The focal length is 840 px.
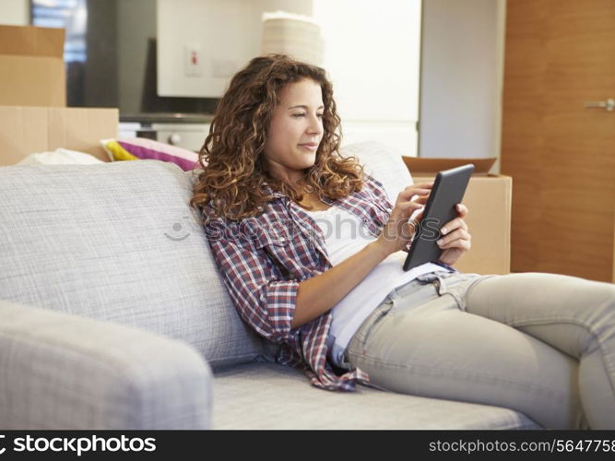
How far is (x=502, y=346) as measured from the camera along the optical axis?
1.39m

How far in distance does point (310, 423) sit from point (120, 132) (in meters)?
2.66

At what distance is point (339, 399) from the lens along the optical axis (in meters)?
1.36

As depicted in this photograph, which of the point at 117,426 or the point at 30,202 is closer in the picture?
the point at 117,426

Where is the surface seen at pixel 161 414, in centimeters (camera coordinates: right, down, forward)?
(-15, 19, 87)

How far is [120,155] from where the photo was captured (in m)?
2.19

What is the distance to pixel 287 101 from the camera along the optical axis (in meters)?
1.70

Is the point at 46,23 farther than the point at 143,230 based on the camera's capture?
Yes

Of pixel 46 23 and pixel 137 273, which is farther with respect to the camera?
pixel 46 23

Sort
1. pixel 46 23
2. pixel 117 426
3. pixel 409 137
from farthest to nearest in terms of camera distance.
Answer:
pixel 409 137 > pixel 46 23 > pixel 117 426

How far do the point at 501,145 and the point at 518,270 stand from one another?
0.75 m

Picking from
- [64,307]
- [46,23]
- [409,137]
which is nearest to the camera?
[64,307]

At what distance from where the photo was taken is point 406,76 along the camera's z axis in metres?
4.25

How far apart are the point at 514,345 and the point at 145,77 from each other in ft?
9.71

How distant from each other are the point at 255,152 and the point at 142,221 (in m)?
0.30

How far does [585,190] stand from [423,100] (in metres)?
0.97

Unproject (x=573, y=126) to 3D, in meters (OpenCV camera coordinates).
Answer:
(1.41, -0.55, 4.45)

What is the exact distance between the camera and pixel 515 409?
1.34 m

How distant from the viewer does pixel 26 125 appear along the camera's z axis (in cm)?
226

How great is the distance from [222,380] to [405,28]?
3100 millimetres

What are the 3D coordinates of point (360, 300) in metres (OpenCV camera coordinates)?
(0.10, 0.13, 1.54)

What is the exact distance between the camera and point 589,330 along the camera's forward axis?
134cm

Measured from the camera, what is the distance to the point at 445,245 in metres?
1.59
